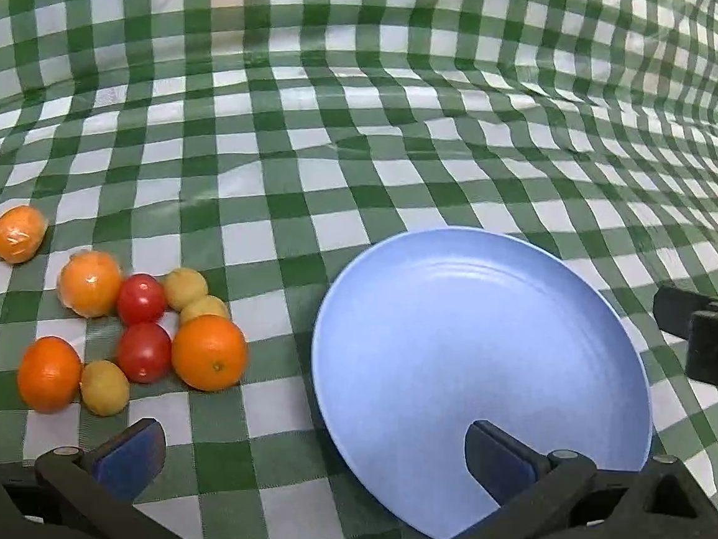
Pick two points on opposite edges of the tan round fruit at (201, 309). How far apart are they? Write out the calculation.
Physical size ≈ 2.5 cm
Edge pixels: (180, 312), (226, 306)
Size in the image = √((226 - 180)² + (312 - 306)²) = 46 px
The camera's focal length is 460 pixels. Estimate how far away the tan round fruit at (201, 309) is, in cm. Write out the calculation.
Distance = focal length × physical size / size in the image = 460 × 2.5 / 46 = 25.0 cm
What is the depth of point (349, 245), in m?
0.289
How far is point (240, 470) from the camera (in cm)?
20.1
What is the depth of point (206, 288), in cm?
25.5
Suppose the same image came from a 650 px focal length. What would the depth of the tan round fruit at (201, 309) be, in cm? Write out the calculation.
Distance = focal length × physical size / size in the image = 650 × 2.5 / 46 = 35.3 cm
